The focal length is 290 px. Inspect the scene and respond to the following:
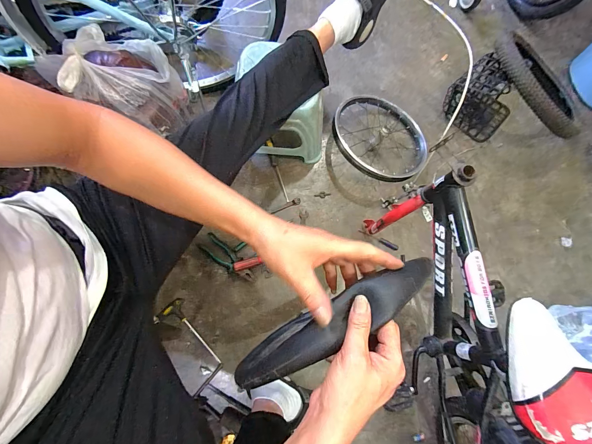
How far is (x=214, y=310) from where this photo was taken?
0.80 meters

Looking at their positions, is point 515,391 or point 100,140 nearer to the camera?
point 100,140

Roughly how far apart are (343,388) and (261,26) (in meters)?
0.87

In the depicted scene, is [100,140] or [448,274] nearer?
[100,140]

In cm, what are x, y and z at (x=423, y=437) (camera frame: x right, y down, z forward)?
(33.1, 56.0, 74.5)

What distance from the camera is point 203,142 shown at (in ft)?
1.96

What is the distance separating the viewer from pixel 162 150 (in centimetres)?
33.6

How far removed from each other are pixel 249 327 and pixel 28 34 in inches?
33.56

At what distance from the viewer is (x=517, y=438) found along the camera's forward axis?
0.48m

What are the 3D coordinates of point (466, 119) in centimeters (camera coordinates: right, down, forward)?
(57.2, -34.4, 96.1)

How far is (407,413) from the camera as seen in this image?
30.69 inches

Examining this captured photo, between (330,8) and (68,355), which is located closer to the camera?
(68,355)

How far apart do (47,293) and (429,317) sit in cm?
84.3

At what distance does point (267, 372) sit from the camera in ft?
1.09

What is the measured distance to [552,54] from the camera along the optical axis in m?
1.04

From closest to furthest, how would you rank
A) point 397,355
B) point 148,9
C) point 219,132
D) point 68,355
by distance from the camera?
point 397,355
point 68,355
point 219,132
point 148,9

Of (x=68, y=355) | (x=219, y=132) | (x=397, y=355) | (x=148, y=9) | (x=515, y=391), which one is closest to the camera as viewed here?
(x=397, y=355)

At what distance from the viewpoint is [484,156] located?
0.97 m

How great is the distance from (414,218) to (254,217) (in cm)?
70.1

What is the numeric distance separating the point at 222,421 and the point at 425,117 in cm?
112.6

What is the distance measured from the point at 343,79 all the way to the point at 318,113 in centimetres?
36.2

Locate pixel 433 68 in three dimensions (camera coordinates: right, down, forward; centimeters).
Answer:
(49.5, -55.3, 103.6)

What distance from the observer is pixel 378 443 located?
74.5 centimetres
